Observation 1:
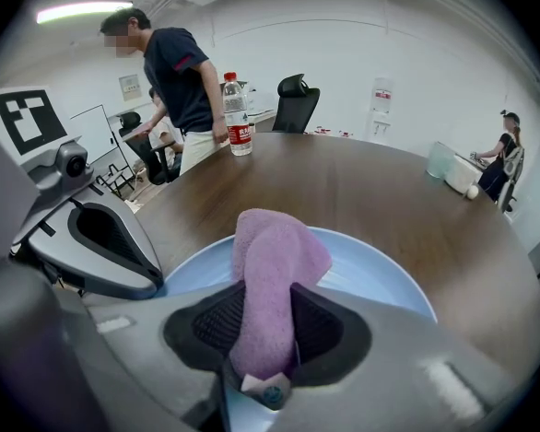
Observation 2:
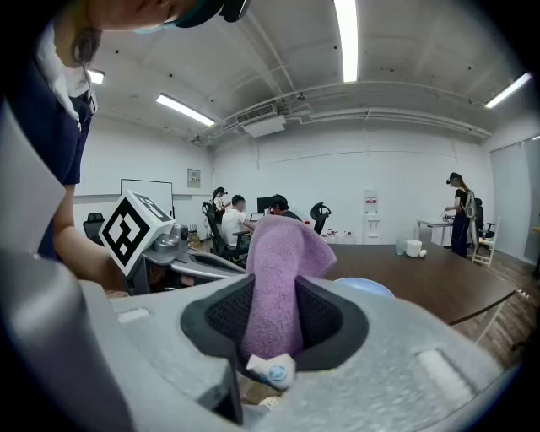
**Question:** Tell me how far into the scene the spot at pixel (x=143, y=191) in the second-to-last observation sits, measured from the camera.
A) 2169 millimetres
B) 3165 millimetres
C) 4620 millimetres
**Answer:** A) 2169 millimetres

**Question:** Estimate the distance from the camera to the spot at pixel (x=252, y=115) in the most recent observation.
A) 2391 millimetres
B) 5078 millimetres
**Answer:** A) 2391 millimetres

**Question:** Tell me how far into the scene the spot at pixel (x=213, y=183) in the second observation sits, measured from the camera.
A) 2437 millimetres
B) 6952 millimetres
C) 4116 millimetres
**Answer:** C) 4116 millimetres

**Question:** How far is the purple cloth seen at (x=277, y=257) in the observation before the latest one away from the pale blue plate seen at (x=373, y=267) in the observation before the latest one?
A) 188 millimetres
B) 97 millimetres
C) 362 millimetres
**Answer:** B) 97 millimetres

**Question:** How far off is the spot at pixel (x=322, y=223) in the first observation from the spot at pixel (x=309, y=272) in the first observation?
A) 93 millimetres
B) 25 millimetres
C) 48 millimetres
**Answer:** A) 93 millimetres

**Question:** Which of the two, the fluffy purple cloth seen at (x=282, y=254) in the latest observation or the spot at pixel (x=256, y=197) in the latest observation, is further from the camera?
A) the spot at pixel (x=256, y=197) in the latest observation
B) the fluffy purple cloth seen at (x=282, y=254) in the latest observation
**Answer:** A) the spot at pixel (x=256, y=197) in the latest observation

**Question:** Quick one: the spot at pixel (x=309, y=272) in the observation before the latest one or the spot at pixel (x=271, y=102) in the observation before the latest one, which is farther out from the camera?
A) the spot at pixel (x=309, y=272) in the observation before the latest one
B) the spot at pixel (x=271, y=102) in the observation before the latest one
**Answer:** B) the spot at pixel (x=271, y=102) in the observation before the latest one

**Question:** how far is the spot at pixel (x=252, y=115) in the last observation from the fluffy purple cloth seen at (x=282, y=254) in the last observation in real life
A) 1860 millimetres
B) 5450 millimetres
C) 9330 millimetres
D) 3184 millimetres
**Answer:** D) 3184 millimetres

